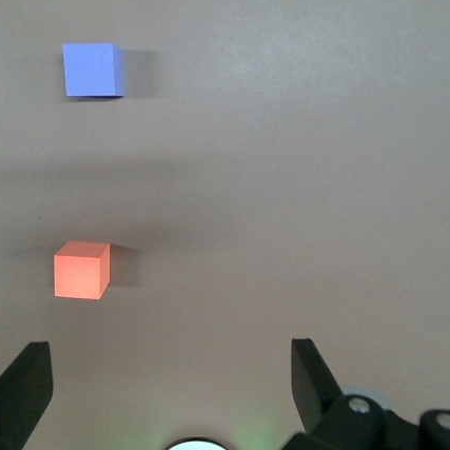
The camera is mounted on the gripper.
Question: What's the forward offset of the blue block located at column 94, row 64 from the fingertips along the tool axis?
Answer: 33.9 cm

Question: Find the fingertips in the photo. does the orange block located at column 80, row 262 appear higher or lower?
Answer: higher

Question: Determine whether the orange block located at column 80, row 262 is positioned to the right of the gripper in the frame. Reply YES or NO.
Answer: NO

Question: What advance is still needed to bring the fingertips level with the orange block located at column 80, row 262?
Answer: 37.8 cm

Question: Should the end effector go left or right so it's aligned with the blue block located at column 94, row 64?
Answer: left

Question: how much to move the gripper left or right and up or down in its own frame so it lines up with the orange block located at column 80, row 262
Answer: 14.4 cm to the left / 7.0 cm down

